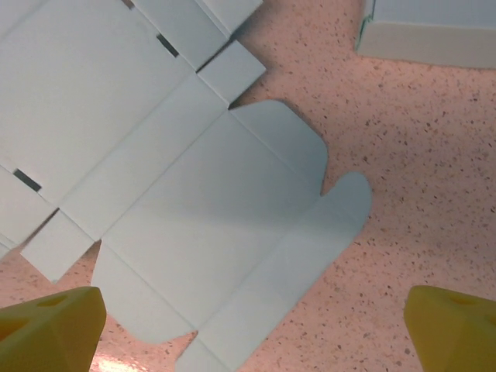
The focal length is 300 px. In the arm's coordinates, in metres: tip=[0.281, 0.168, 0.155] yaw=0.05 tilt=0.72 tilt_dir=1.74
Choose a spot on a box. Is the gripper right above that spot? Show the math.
Box: at (434, 28)
Spot straight below the gripper: (274, 280)
Error right in the picture: about 0.126 m
Error up in the picture: about 0.178 m
Picture right, in the arm's axes = (cos(yaw), sin(yaw)) = (cos(0.05), sin(0.05)) = (0.999, 0.050)
Picture up, in the arm's axes = (-sin(yaw), cos(yaw)) = (-0.050, 0.999)
Move = error right * picture right + error up * picture up = 0.126 * (0.999, 0.050) + 0.178 * (-0.050, 0.999) = (0.117, 0.184) m
Goal = tip + move = (0.281, 0.168) + (0.117, 0.184) = (0.398, 0.352) m
Distance to move = sqrt(0.117^2 + 0.184^2) = 0.218 m
Lined up (within 0.02 m)? 0.218 >= 0.02, so no
